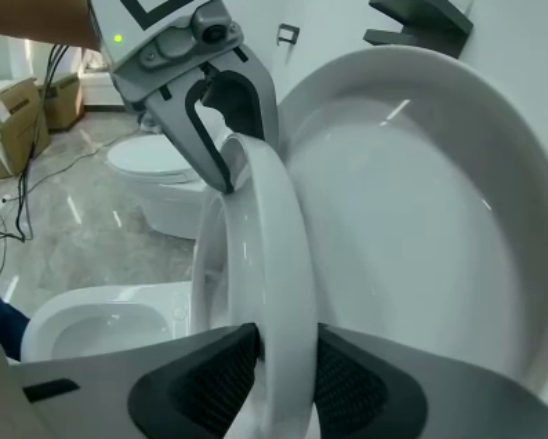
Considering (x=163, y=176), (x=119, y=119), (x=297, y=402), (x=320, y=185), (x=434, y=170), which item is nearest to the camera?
(x=297, y=402)

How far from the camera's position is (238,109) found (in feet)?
0.599

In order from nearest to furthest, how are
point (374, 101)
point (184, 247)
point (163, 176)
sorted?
point (374, 101)
point (163, 176)
point (184, 247)

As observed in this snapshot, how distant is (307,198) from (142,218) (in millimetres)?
1186

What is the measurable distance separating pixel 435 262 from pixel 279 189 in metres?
0.094

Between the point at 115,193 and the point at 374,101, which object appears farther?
the point at 115,193

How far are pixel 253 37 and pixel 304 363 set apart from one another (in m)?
2.466

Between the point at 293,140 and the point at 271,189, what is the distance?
5.16 inches

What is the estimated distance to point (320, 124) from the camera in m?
0.180

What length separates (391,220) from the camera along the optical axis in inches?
4.83

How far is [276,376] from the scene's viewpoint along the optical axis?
7.6cm

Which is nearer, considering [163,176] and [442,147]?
[442,147]

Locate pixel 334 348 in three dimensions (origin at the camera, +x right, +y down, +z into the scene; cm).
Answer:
(2.4, 5.1, 7.3)

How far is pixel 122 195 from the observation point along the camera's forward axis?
1.169 meters

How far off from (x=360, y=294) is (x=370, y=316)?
1.7 centimetres

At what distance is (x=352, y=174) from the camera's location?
0.506 ft

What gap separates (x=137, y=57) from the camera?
10.4 centimetres

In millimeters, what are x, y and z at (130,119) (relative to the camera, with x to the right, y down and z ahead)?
(-1611, -1108, 1935)

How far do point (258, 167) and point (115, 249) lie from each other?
3.762 feet

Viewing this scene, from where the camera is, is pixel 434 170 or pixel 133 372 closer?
pixel 133 372

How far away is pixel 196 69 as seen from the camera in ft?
0.435

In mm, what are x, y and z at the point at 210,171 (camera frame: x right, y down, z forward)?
(-52, -38, 162)

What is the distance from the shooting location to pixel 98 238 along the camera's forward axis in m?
0.924
